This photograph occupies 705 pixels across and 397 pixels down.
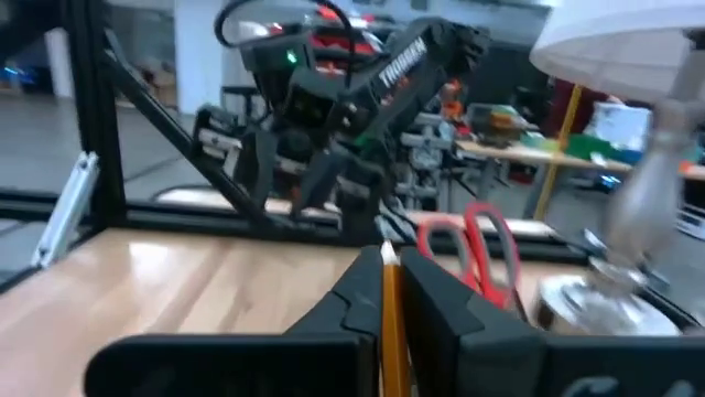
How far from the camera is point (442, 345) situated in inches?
2.57

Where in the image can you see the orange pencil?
[388,274]

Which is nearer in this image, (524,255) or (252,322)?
(252,322)

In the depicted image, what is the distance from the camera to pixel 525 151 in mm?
2208

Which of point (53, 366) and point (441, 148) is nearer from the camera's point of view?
point (53, 366)

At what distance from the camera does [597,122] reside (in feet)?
7.683

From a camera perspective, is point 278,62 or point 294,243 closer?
point 278,62

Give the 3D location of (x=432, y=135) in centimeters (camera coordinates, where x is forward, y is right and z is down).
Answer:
(200.5, 43.8, -36.3)

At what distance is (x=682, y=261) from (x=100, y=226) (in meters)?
3.651

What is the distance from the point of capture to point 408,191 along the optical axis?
2193mm

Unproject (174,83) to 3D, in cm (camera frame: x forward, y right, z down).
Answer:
(472.5, -239.8, -155.1)

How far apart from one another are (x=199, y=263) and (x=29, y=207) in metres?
0.283

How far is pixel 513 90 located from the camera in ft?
12.154

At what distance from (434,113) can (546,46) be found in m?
1.734

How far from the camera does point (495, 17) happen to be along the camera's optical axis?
450.6cm

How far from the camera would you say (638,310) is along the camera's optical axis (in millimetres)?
359

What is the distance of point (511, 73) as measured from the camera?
3.688 meters

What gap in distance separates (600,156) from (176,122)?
2.347m
